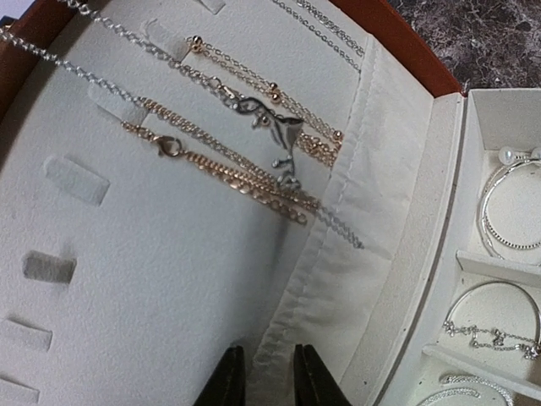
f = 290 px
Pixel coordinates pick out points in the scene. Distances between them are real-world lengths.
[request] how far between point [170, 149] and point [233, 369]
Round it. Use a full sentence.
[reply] In the real scene, point [170, 149] and point [233, 369] are separated by 7 cm, point to point.
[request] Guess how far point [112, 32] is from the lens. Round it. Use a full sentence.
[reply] The range from the camera to point [112, 32] is 7 cm.
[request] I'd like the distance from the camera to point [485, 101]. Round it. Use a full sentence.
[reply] Point [485, 101] has a depth from the camera of 12 cm.
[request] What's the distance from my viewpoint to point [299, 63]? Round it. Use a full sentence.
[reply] Point [299, 63] has a depth from the camera of 10 cm.
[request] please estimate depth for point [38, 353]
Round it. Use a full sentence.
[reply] In this image, the depth of point [38, 353] is roughly 6 cm.
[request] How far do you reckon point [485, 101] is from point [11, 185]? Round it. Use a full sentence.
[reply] Point [485, 101] and point [11, 185] sit about 21 cm from each other.
